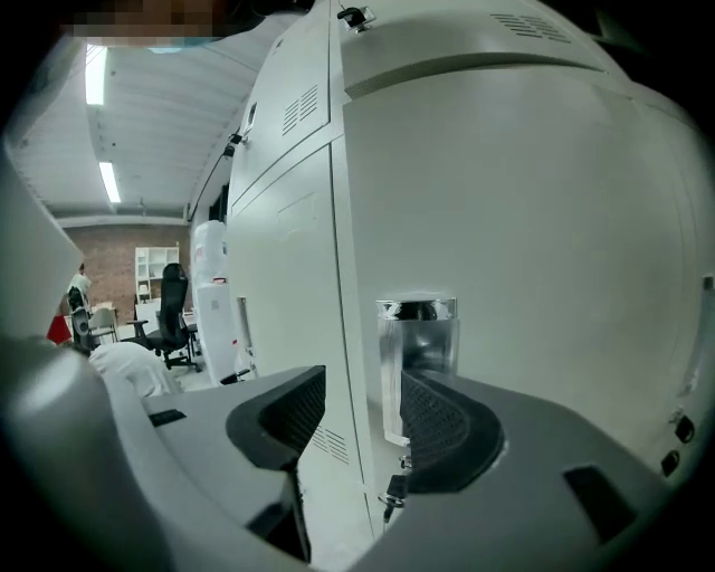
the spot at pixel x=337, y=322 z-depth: 143 mm
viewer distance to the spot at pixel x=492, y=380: 81 mm
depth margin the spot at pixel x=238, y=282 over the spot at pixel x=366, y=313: 134 mm
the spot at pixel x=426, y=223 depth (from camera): 98 mm
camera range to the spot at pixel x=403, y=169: 101 mm
